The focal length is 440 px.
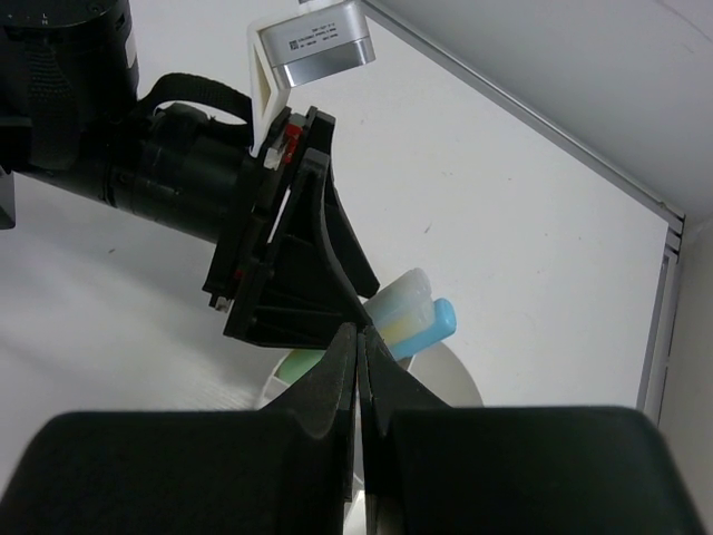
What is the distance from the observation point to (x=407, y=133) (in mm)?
473

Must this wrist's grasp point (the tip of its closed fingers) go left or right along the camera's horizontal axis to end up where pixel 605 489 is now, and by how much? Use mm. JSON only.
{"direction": "right", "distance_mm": 20}

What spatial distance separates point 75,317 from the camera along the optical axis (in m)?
0.314

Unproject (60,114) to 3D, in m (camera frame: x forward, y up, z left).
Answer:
(0.170, 0.062, 0.120)

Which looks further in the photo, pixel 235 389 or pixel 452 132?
pixel 452 132

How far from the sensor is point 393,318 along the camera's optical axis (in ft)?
0.828

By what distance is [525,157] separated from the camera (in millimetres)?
516

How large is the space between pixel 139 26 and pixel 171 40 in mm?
31

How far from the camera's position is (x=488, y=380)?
0.398 metres

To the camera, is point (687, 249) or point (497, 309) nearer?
point (497, 309)

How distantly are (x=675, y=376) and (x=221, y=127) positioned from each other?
1.796 ft

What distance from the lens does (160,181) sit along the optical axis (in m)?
0.198

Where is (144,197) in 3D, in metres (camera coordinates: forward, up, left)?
(0.202, 0.035, 0.102)

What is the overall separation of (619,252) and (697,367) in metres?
0.151

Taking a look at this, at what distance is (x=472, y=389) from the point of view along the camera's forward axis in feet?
0.941

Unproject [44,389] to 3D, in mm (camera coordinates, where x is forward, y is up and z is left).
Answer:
(293, -79, 217)

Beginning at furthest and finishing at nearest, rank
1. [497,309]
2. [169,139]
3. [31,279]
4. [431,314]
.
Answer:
[497,309], [31,279], [431,314], [169,139]

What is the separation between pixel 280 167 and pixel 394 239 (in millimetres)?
235

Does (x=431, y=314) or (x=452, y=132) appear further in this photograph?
(x=452, y=132)

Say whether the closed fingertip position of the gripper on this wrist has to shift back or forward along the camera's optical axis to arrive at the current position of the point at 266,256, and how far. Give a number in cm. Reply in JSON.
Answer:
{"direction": "forward", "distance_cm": 5.1}

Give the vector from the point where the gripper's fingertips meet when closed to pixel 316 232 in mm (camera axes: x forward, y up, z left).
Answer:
(50, 40, 19)

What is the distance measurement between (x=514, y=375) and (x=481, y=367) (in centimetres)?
3.4

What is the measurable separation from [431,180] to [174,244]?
0.851ft

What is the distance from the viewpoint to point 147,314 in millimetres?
329

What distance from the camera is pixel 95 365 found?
0.307m

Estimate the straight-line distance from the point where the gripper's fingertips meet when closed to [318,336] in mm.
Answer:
88

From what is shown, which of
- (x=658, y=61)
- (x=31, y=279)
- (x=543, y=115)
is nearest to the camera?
(x=31, y=279)
